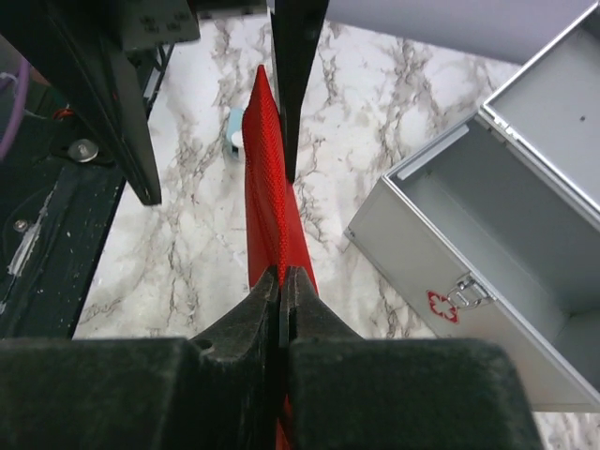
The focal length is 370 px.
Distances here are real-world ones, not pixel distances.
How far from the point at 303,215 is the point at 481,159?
8.27 inches

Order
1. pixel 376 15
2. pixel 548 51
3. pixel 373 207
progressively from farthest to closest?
pixel 376 15 > pixel 548 51 > pixel 373 207

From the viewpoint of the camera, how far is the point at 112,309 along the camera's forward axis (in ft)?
1.14

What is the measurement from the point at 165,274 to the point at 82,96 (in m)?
0.26

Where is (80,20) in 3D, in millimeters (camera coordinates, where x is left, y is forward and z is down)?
(78, 129, -73)

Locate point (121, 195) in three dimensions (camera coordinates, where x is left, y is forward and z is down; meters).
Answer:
(0.198, 0.403, -0.034)

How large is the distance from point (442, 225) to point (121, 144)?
39.4cm

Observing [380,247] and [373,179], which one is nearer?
[380,247]

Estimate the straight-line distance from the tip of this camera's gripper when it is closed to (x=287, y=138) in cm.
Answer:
6.0

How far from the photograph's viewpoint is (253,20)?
0.56 meters

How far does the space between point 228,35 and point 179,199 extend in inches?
11.11

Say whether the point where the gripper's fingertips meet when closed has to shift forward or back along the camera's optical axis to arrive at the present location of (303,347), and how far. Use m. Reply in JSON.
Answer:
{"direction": "back", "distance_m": 0.114}

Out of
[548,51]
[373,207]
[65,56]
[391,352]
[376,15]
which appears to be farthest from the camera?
[376,15]

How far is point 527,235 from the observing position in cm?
42.0

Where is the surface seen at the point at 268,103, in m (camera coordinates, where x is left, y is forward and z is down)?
(0.013, 0.139, -0.047)

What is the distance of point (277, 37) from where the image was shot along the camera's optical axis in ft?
0.44

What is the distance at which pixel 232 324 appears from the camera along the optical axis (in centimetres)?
8.6

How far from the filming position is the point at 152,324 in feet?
1.14

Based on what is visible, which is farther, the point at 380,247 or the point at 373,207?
the point at 380,247

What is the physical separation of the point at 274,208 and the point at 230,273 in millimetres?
267

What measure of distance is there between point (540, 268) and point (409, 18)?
1.473ft

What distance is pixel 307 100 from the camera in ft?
1.67

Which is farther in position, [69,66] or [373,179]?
[373,179]

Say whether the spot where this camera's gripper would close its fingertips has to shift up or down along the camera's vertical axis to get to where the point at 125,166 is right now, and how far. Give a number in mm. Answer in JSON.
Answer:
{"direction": "up", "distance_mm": 44}

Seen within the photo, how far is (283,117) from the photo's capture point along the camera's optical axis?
0.517 feet

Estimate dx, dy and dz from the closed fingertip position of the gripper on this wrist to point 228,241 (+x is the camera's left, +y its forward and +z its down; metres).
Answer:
(0.072, 0.249, -0.002)

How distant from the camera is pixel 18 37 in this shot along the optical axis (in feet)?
0.38
